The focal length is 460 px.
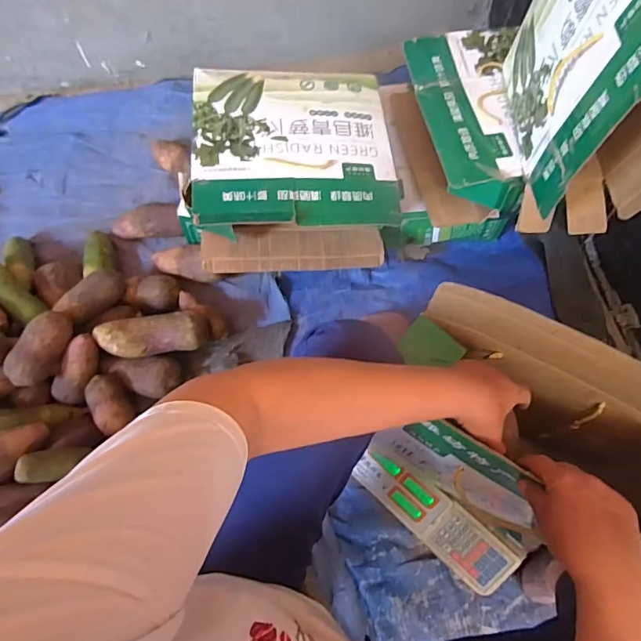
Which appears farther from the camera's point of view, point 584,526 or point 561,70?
point 561,70

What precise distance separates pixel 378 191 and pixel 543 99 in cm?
28.7

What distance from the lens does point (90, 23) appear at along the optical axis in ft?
3.517

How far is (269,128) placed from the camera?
0.800 m

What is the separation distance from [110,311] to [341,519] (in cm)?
57.9

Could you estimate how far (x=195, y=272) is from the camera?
3.112ft

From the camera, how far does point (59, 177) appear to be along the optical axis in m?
1.098

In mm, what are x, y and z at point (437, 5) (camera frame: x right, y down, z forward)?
(294, -791, 1158)

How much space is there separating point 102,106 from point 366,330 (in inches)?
41.15

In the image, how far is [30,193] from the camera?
1074 millimetres

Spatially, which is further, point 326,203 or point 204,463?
point 326,203

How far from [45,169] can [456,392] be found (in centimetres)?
112.7

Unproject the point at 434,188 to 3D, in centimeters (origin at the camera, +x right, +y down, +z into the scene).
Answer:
(22.9, -26.5, 92.4)

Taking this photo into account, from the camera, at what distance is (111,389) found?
2.706 ft

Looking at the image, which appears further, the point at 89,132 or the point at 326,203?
the point at 89,132

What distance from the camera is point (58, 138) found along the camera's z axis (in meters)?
1.134

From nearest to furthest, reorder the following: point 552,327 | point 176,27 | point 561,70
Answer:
point 552,327, point 561,70, point 176,27

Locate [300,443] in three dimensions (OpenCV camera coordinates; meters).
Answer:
(-0.016, 0.096, 0.357)

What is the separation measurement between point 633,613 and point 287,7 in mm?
1270

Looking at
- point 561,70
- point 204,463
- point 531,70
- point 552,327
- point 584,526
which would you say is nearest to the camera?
point 204,463

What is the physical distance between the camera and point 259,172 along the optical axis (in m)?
0.768

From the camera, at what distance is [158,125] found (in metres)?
1.201

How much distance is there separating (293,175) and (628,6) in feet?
1.580
